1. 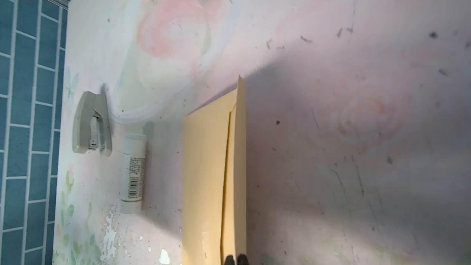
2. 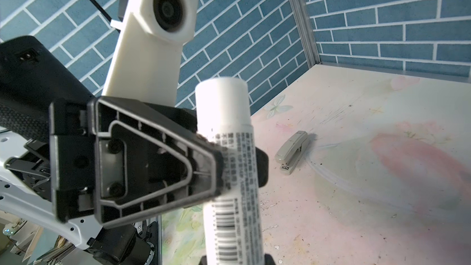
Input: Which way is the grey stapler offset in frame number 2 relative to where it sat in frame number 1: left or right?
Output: Right.
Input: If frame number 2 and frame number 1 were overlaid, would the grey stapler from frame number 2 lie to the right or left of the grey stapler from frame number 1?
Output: Right.
